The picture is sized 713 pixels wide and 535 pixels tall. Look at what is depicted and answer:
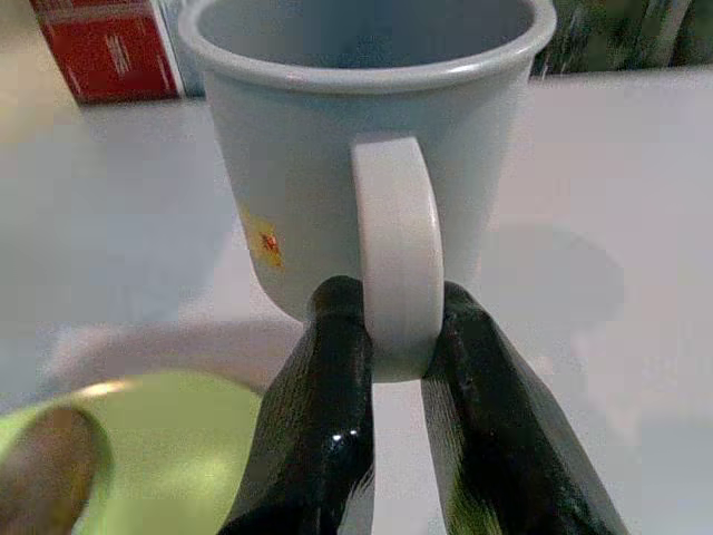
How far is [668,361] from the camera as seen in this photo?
0.20 meters

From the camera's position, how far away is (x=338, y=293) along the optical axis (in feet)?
0.28

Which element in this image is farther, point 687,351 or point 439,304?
point 687,351

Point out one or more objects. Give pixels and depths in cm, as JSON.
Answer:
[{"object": "pale blue mug", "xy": [357, 145], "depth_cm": 8.5}]

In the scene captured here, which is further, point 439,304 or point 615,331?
point 615,331

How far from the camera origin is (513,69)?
9.4 centimetres

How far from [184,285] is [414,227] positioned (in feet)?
0.75

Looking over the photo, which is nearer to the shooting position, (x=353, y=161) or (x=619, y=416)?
(x=353, y=161)

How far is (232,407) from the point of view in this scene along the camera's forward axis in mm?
182

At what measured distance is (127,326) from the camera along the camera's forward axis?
0.812 ft

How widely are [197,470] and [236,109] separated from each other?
0.14m

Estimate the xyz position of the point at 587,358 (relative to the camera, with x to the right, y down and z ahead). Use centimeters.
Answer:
(10.8, 4.6, 21.0)

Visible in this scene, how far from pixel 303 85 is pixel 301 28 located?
7.7 cm

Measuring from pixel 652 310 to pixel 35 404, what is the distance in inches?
11.98

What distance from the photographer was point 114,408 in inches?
7.42

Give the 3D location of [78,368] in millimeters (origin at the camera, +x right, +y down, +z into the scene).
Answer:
(-141, 54, 225)

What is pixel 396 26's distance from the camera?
5.96 inches

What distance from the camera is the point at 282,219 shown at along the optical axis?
0.12m
